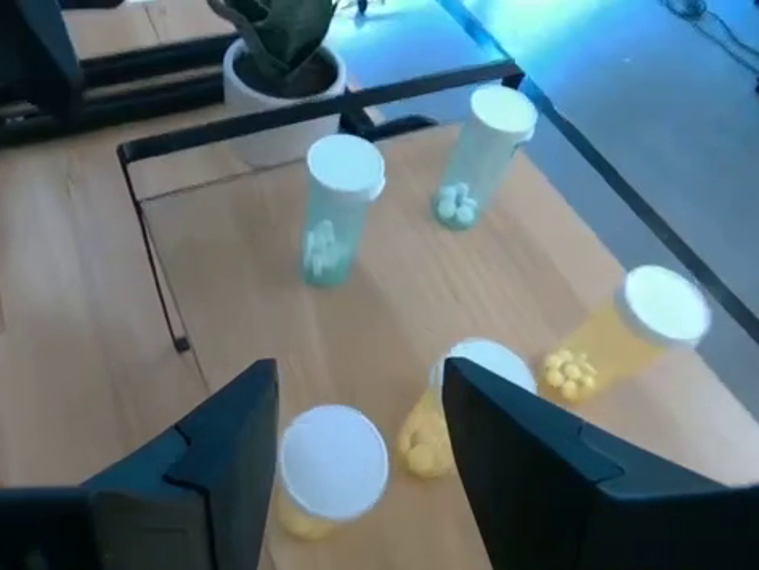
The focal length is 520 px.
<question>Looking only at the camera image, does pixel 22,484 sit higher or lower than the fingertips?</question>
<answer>Lower</answer>
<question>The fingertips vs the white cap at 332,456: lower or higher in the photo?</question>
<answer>Higher</answer>
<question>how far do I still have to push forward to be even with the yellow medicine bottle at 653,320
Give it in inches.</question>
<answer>1.8 in</answer>
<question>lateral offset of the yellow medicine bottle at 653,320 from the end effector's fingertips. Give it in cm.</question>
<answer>Right by 8.9 cm</answer>
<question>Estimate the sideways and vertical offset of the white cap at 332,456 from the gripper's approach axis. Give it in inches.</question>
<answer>Left by 0.3 in, down by 1.0 in</answer>
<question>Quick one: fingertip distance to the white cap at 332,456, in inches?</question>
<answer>1.1 in</answer>
